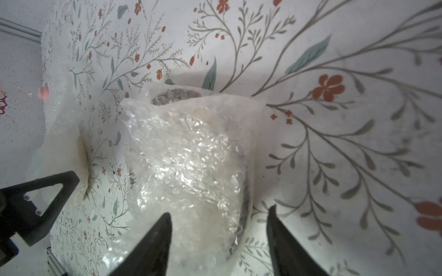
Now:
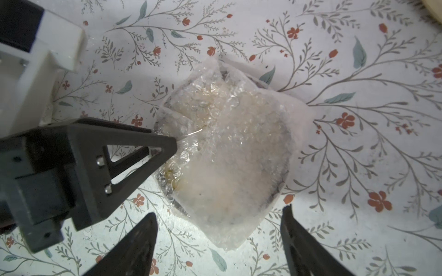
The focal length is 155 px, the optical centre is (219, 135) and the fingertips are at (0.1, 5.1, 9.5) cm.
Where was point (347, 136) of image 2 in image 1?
[337, 112]
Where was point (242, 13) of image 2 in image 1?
[172, 18]
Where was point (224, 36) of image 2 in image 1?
[164, 52]
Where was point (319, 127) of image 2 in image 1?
[289, 113]
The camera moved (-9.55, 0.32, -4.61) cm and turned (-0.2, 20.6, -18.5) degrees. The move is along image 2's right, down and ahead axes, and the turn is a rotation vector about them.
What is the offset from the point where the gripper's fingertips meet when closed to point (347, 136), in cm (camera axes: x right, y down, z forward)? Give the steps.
In image 1: (337, 112)
Lens distortion: small
Without the rotation = (337, 112) rotated by (0.2, -20.6, 18.5) degrees = (267, 139)
Shift in x = 267 − 347 = -80 px
Pixels from centre = 267 − 219 = 48 px
Depth = (focal length × move right − pixels from centre × move ahead) ÷ shift = (155 × (-9.55) − 48 × (-4.61)) ÷ (-80) = (-1480.25 − (-221.28)) ÷ (-80) = -1258.97 ÷ (-80) = 15.7 cm
Right of the camera = (x − centre x) × depth ÷ focal length = (347 − 219) × 15.7 ÷ 155 = 13.0 cm
Down from the camera = (y − centre y) × depth ÷ focal length = (136 − 135) × 15.7 ÷ 155 = 0.1 cm
Offset = (right, down, depth) − fingertips = (13.0, 0.1, 15.7) − (0.1, 5.1, 9.5) = (12.9, -5.0, 6.2) cm
Between the fingers? no
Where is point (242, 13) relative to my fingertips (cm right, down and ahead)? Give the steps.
In image 1: (172, 18)
Lens distortion: small
Without the rotation = (172, 18) rotated by (0.2, -20.6, 18.5) degrees = (152, -20)
Shift in x = 152 − 242 = -90 px
Pixels from centre = 152 − 219 = -67 px
Depth = (focal length × move right − pixels from centre × move ahead) ÷ shift = (155 × (-9.55) − (-67) × (-4.61)) ÷ (-90) = (-1480.25 − 308.87) ÷ (-90) = -1789.12 ÷ (-90) = 19.9 cm
Right of the camera ≈ 3.0 cm
Down from the camera ≈ -14.7 cm
Offset = (right, down, depth) − fingertips = (3.0, -14.7, 19.9) − (0.1, 5.1, 9.5) = (2.9, -19.8, 10.4) cm
Between the fingers? no
